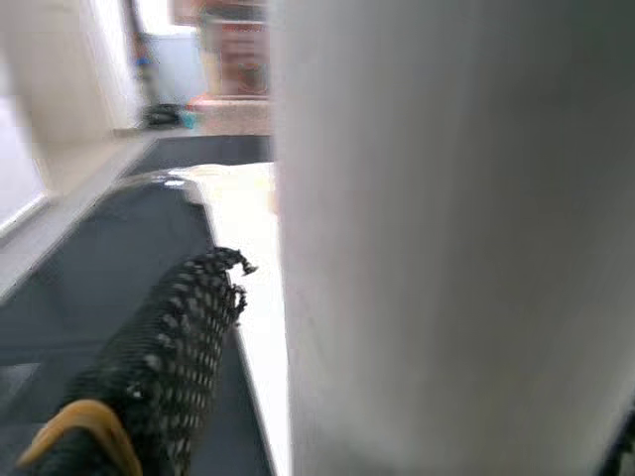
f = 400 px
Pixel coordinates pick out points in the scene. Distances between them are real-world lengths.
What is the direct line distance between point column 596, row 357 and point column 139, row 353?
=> Roughly 64 millimeters
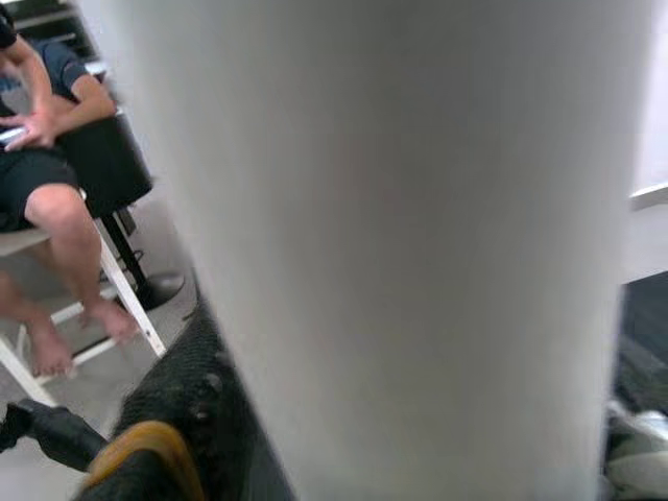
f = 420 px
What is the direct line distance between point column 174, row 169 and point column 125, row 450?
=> Roughly 42 millimeters
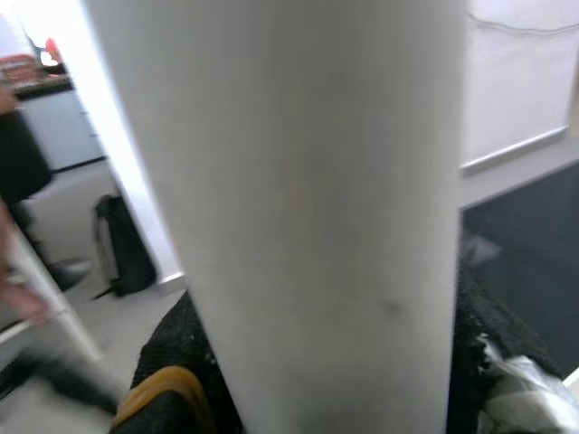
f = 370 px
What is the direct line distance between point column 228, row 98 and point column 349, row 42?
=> Roughly 16 millimeters
